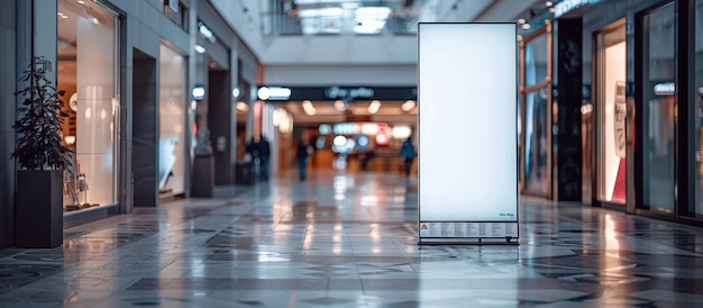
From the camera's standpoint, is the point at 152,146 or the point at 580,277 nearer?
the point at 580,277

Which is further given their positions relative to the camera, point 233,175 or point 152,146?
point 233,175

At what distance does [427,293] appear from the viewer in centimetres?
689

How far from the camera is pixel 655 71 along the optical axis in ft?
48.7

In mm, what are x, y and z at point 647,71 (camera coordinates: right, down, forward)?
(5160, -1439, 15156)

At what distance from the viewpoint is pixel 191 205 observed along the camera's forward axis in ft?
59.0

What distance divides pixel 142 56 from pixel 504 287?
1096 cm

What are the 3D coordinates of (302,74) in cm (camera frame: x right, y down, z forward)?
(-187, -303, 3322)

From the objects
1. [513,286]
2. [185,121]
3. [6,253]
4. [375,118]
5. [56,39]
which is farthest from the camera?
[375,118]

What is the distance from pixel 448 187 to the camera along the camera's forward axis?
1023 cm

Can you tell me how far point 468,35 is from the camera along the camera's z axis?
1015 cm

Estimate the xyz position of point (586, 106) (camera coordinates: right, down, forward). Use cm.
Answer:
(504, -102, 1862)

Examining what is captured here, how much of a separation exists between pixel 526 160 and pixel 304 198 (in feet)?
20.2

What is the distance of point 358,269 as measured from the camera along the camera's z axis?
27.2ft

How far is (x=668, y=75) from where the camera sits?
1426cm

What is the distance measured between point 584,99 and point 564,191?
2.30m

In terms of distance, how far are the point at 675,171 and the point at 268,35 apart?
2099cm

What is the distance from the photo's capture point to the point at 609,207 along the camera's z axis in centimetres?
1725

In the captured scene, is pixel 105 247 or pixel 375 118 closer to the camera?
pixel 105 247

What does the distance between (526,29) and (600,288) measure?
15100mm

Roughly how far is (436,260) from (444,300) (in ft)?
7.89

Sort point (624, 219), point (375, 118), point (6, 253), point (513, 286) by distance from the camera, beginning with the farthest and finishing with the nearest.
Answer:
point (375, 118), point (624, 219), point (6, 253), point (513, 286)

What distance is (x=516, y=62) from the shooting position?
10102mm
